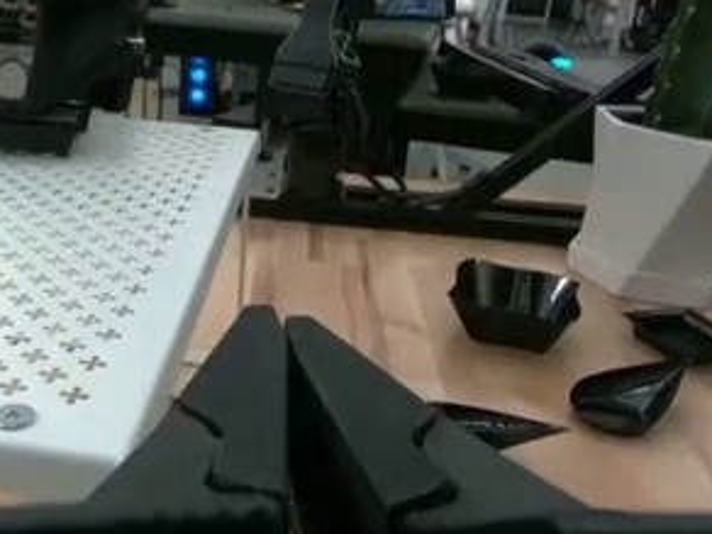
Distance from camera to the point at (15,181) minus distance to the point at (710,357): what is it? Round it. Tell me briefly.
Something like -0.29 meters.
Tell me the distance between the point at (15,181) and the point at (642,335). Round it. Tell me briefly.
Just about 0.48 meters.
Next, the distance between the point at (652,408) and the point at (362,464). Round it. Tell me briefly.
Just about 0.49 meters.
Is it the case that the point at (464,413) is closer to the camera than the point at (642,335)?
Yes
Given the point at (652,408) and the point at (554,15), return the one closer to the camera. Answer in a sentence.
The point at (652,408) is in front.
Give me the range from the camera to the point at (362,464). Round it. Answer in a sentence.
Its depth is about 0.07 meters.
